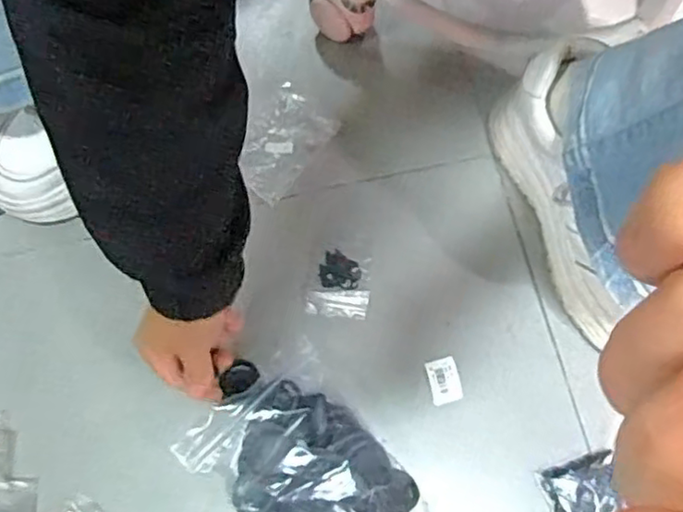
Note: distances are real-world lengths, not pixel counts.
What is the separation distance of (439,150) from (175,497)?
0.36m

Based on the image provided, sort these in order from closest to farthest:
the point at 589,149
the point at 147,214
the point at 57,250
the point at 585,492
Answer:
1. the point at 147,214
2. the point at 589,149
3. the point at 585,492
4. the point at 57,250

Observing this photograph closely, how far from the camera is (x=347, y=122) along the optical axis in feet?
1.91

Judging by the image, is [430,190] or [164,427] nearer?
[164,427]

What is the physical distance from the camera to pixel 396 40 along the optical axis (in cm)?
60.3

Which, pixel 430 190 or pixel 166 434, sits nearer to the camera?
pixel 166 434

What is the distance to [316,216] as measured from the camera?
55.7cm

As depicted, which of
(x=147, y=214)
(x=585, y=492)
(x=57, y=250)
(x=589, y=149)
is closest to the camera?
(x=147, y=214)

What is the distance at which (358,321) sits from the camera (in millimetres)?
527

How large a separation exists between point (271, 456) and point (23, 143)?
29.9cm

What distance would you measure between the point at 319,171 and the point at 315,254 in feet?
0.25

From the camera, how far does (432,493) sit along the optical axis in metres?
0.48

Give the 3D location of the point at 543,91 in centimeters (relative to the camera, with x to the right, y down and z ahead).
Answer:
(14.5, -11.7, 47.4)

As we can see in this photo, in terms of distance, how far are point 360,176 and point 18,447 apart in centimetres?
34.8

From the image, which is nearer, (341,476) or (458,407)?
(341,476)

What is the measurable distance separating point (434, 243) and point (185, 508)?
290mm

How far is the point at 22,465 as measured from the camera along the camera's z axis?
1.588 ft

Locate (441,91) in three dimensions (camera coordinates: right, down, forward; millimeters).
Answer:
(90, -148, 594)

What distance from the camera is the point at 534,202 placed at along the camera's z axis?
21.33 inches

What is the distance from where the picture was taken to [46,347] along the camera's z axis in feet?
1.70

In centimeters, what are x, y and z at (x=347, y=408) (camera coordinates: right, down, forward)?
(0.5, 11.6, 49.2)

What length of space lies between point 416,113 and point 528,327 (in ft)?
0.70

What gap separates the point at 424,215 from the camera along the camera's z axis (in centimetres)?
56.1
